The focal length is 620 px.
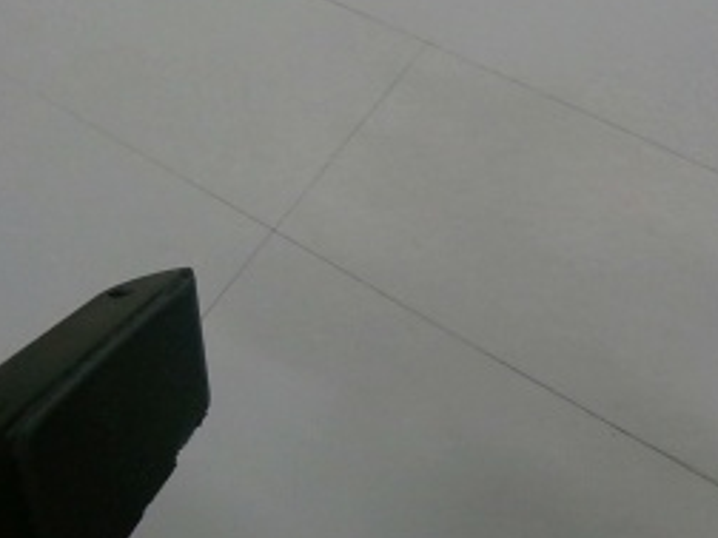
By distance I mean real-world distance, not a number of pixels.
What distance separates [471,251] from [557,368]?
0.146 feet

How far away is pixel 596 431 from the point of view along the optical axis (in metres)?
0.162

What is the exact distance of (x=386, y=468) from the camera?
0.552 feet

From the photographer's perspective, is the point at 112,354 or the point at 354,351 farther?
the point at 354,351

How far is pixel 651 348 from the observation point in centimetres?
16.9

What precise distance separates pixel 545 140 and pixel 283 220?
9.1 cm

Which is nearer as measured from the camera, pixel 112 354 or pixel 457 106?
pixel 112 354

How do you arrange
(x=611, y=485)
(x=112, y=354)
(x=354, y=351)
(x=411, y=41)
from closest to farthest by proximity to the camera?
(x=112, y=354), (x=611, y=485), (x=354, y=351), (x=411, y=41)

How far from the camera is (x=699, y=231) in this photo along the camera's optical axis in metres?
0.180

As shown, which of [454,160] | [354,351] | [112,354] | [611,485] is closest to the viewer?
[112,354]

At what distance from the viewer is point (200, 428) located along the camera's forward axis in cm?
17.9

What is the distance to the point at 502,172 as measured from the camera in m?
0.200

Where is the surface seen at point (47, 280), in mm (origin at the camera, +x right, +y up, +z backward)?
(-96, -3, -209)

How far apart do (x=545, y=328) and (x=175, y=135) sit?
0.471 feet

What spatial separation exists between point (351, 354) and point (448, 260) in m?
0.041

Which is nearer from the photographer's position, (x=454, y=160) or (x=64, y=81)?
(x=454, y=160)

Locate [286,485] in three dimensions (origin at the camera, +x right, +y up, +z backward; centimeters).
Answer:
(-1.9, -5.8, -17.1)

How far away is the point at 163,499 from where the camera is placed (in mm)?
175

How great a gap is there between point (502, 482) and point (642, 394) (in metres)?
0.046

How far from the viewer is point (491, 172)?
20.1 centimetres

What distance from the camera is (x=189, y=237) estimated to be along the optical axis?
0.208 metres

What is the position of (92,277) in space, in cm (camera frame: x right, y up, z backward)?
(-8.2, -0.3, -20.7)

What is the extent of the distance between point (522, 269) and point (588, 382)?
0.129 ft
